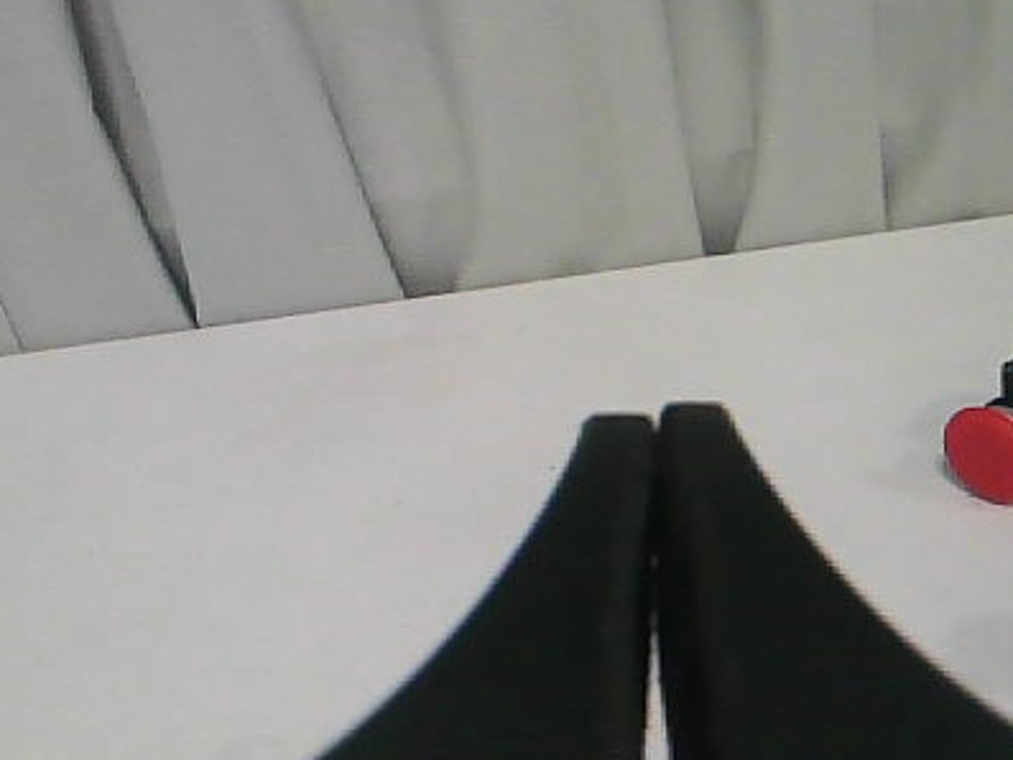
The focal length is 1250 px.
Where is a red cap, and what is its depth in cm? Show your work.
Position in the image: (991, 445)
Edges: (993, 406), (993, 501)
Span in the image = 501 − 406 = 95 px
True span ≈ 3.4 cm
Distance = focal length × true span ÷ span in the image = 1250 × 3.4 ÷ 95 = 44.7 cm
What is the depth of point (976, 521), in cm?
44.0
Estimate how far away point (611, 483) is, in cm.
10.1
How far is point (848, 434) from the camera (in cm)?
49.6
